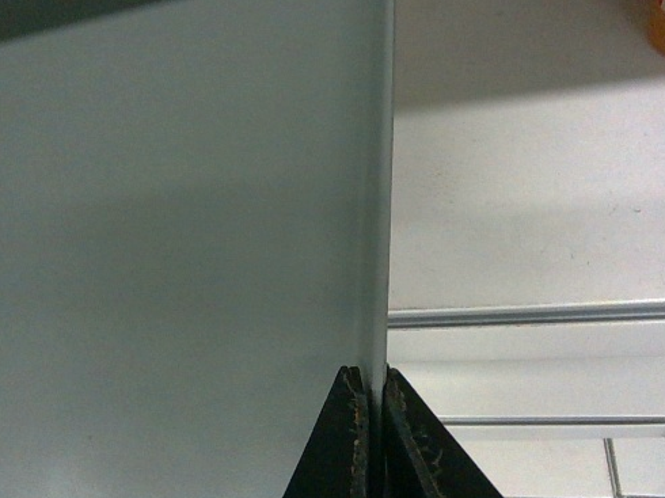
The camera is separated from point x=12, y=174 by 15.7 cm.
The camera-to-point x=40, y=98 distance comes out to 16.4 cm.
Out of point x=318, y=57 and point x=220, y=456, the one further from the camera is point x=318, y=57.
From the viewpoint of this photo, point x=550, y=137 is 29.9 cm away.
